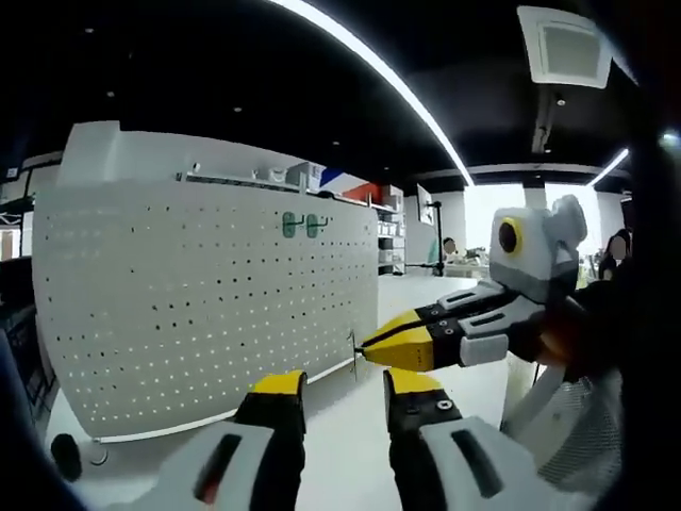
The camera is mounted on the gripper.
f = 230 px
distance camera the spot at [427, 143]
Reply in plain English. Approximately 3.36 m.
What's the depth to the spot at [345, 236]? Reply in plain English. Close to 0.48 m.
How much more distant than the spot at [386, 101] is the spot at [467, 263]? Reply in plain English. 0.97 m more distance.
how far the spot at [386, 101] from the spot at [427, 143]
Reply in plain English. approx 1.41 m
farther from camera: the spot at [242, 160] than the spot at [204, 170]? Yes.
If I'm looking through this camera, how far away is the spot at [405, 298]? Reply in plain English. 1.16 m.
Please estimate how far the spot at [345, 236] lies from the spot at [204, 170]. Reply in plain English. 2.70 m
